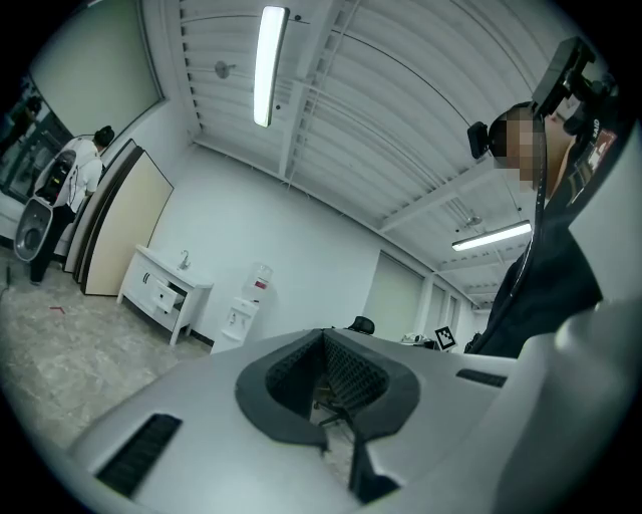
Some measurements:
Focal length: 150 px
**What's the camera depth reading for the spot at (304, 183)?
A: 350 centimetres B: 227 centimetres**
B: 227 centimetres

**Estimate the distance from the camera to the spot at (345, 222).
A: 393 centimetres B: 592 centimetres C: 261 centimetres D: 892 centimetres**
C: 261 centimetres

**For this image, determine the depth of the spot at (454, 254).
A: 163 centimetres B: 107 centimetres C: 248 centimetres D: 377 centimetres**
C: 248 centimetres

**Would the spot at (355, 199) be farther from the viewpoint than the spot at (283, 321)?
A: Yes B: No**
A: Yes

